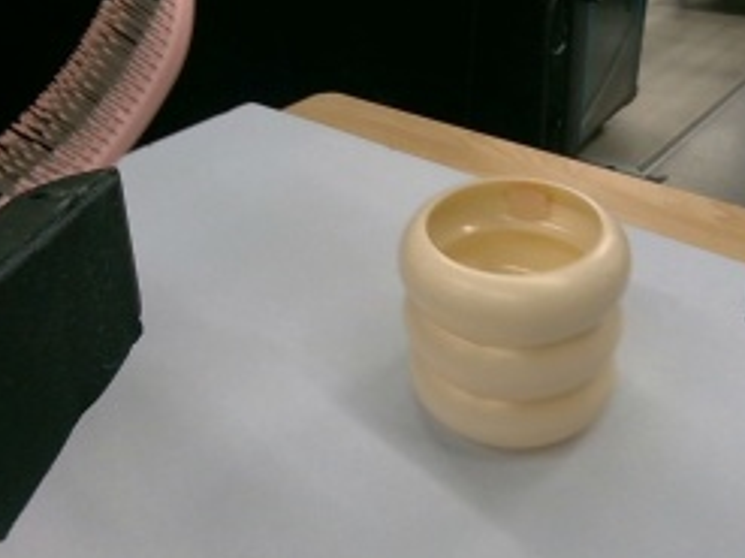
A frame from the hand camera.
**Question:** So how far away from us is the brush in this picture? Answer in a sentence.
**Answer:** I'd estimate 26.6 centimetres.

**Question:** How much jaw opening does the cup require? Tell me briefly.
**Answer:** Maybe 9.7 centimetres.

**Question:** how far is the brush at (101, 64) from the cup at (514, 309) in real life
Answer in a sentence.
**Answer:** I get 19.4 centimetres.

